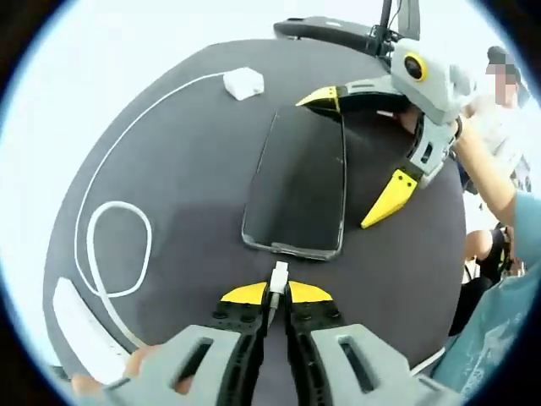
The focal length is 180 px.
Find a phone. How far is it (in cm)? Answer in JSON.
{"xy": [296, 206], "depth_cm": 13.7}
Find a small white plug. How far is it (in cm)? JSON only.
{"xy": [243, 82], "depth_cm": 19.9}
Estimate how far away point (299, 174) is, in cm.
14.9
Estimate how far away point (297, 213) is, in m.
0.134
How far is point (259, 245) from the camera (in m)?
0.128
